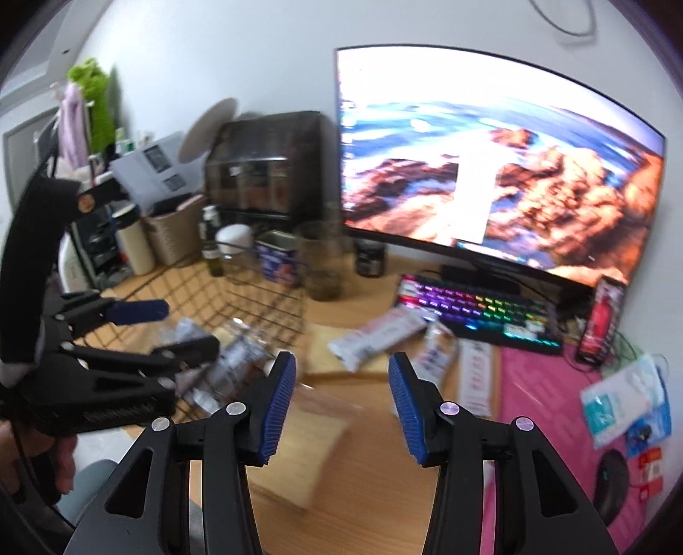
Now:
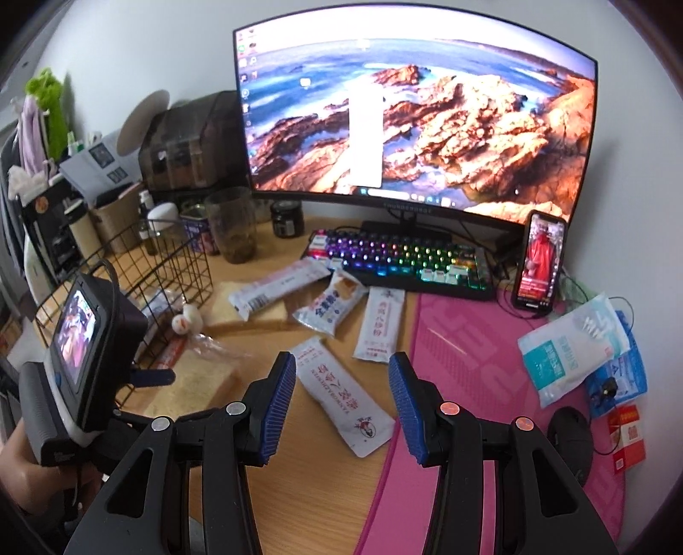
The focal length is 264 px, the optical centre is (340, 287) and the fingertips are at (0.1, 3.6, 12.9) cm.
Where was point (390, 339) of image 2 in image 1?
[486, 394]
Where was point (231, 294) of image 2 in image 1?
[332, 342]
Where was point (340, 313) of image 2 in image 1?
[444, 368]
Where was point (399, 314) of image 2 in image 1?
[490, 368]
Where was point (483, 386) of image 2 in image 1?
[555, 433]
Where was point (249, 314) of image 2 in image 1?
[357, 365]
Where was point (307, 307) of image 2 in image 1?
[414, 361]
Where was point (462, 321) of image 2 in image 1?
[538, 375]
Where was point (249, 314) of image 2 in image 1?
[358, 366]
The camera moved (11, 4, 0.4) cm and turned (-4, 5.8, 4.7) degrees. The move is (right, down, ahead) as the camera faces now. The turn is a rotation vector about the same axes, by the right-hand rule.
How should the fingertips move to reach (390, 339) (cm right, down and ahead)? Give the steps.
Same point in image 1: (486, 394)
Lens distortion: too large to triangulate
Depth ≈ 30.2 cm
Right of the camera ≈ 5.9 cm
Down from the camera ≈ 6.2 cm
Offset = (right, down, depth) − fingertips = (5.9, 6.2, 30.2) − (0.1, 3.6, 12.9) = (5.8, 2.6, 17.3) cm
Would closing now pinch that exact spot? no
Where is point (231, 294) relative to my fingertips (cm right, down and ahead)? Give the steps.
Same point in image 1: (332, 342)
Lens distortion: too large to triangulate
Depth ≈ 33.7 cm
Right of the camera ≈ -14.9 cm
Down from the camera ≈ 1.1 cm
Offset = (right, down, depth) − fingertips = (-14.9, 1.1, 33.7) − (0.1, 3.6, 12.9) = (-15.0, -2.5, 20.8) cm
Would closing now pinch that exact spot? no
